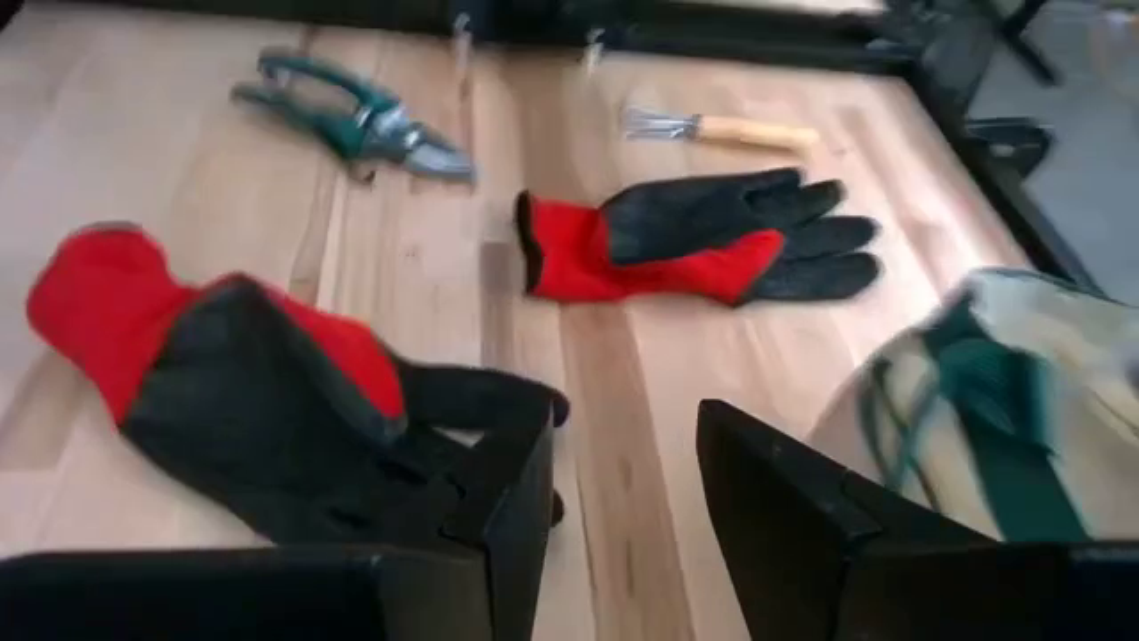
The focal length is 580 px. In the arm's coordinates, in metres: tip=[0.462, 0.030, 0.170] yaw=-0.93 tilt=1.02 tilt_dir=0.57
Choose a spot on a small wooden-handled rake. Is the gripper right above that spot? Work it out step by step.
Small wooden-handled rake: at (730, 130)
Where the gripper would land: (559, 613)
Gap right in the picture ≈ 0.124 m
Gap up in the picture ≈ 0.343 m
Picture right, in the arm's axes = (cos(yaw), sin(yaw)) = (cos(-0.93), sin(-0.93)) = (0.598, -0.802)
Picture up, in the arm's axes = (-sin(yaw), cos(yaw)) = (0.802, 0.598)
Move = gap right * picture right + gap up * picture up = 0.124 * (0.598, -0.802) + 0.343 * (0.802, 0.598) = (0.349, 0.106) m
Target = tip + move = (0.462, 0.030) + (0.349, 0.106) = (0.811, 0.136) m
Distance to move = sqrt(0.349^2 + 0.106^2) = 0.365 m
Lined up (within 0.02 m)? 0.365 >= 0.02, so no
